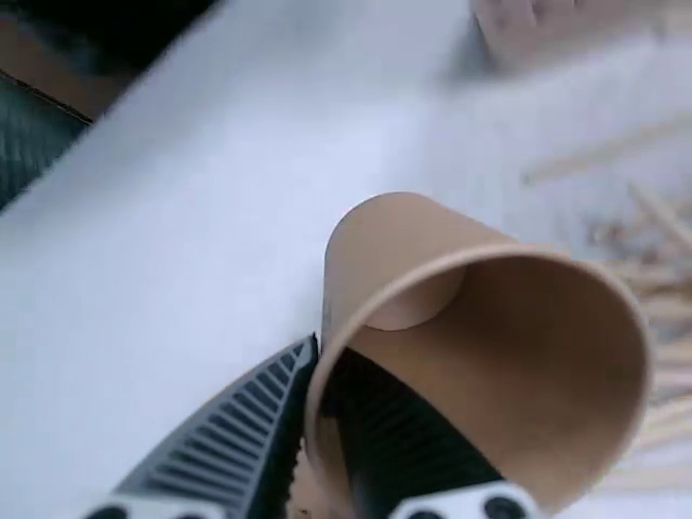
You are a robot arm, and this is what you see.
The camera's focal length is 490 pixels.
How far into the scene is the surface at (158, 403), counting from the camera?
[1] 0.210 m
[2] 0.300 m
2

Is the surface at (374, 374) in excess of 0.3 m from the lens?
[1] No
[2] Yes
1

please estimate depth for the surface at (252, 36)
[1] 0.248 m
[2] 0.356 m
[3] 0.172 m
2

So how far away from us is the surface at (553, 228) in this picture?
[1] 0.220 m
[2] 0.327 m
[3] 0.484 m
1

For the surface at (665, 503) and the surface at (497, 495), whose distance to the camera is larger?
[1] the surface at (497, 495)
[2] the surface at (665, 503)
2

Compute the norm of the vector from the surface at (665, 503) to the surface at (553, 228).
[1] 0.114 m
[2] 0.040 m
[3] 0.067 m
1

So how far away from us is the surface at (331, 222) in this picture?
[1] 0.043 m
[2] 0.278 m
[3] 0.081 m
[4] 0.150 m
2

